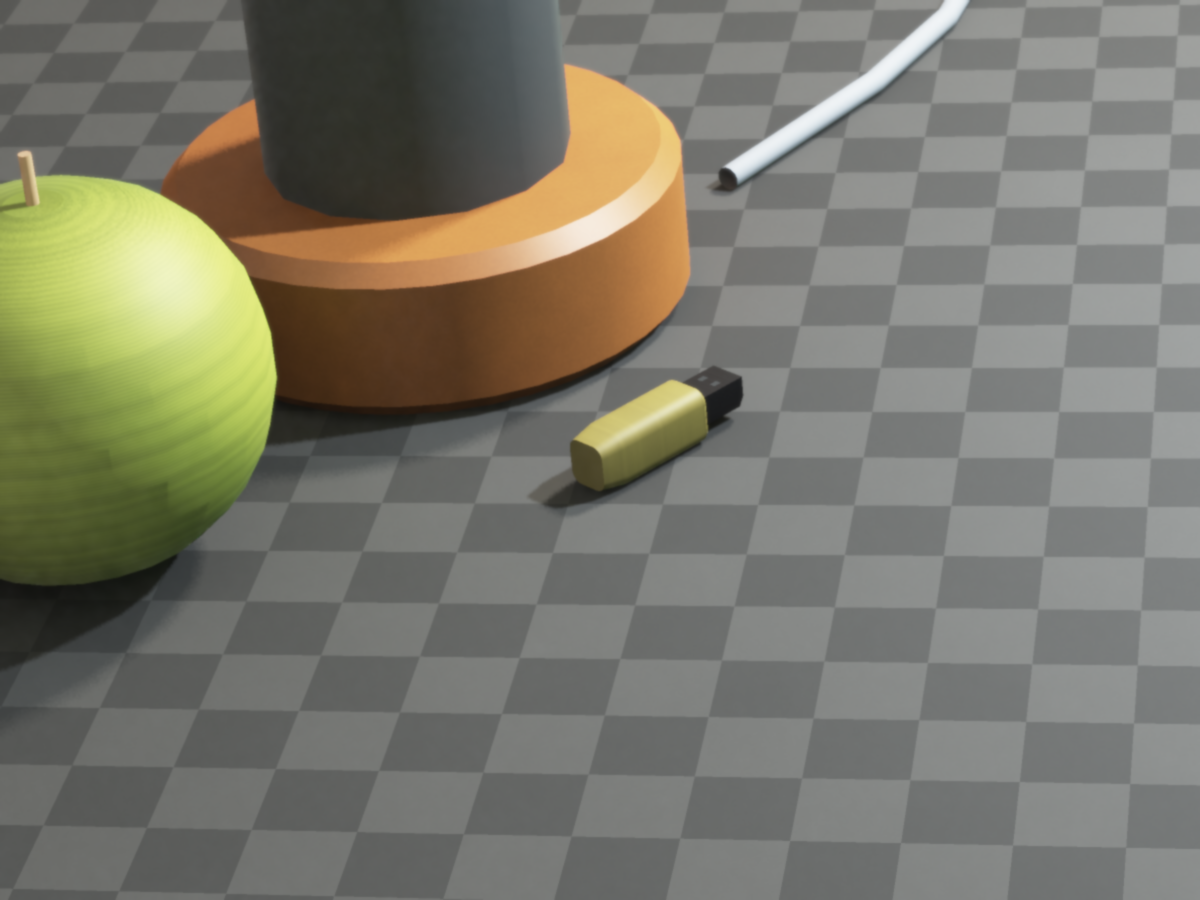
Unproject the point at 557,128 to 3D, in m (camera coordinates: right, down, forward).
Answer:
(-0.009, -0.067, 0.816)

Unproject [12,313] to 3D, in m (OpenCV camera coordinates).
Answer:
(-0.107, -0.025, 0.710)

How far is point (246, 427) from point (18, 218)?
57mm

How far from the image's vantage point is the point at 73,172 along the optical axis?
923 mm

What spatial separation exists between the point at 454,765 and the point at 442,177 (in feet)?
0.52

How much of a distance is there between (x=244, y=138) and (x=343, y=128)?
56 mm

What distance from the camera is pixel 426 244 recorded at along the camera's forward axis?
31.19 inches

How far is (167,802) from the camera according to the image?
2.247ft

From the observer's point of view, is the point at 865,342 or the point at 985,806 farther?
the point at 865,342

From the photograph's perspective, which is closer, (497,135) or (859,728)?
(859,728)

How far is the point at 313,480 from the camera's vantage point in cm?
78.2

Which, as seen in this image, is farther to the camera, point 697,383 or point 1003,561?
point 697,383

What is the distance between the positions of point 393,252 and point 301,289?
2.0cm

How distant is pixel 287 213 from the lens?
811mm

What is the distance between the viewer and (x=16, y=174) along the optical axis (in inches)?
36.39

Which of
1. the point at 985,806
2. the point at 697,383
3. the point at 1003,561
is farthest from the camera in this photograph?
the point at 697,383

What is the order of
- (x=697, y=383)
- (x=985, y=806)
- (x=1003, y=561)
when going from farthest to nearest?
1. (x=697, y=383)
2. (x=1003, y=561)
3. (x=985, y=806)

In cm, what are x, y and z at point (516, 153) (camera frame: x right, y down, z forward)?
(-1.7, -6.1, 80.5)

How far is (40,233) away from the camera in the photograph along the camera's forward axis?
72.1 cm

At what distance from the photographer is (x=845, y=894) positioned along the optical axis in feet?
2.11

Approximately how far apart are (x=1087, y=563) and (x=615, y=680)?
0.09m

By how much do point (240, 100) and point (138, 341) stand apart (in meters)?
0.25

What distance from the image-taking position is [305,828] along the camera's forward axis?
0.67 metres
